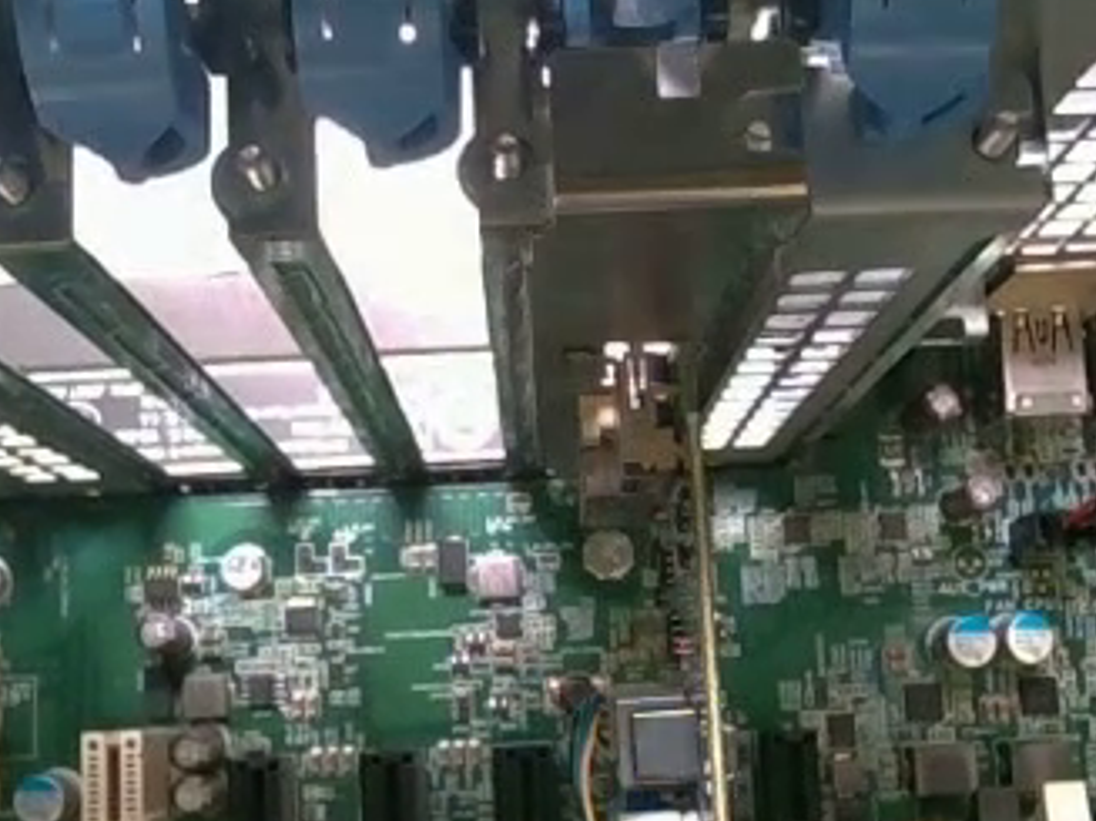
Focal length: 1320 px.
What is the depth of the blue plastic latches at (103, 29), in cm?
9.4
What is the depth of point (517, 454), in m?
0.201
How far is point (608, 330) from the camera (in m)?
0.139
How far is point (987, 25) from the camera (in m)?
0.096
